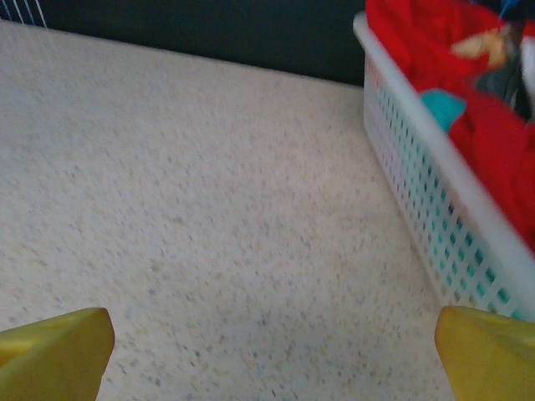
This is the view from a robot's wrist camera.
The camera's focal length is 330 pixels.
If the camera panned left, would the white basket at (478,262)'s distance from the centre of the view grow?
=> yes
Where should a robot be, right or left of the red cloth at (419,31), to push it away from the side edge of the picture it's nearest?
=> right
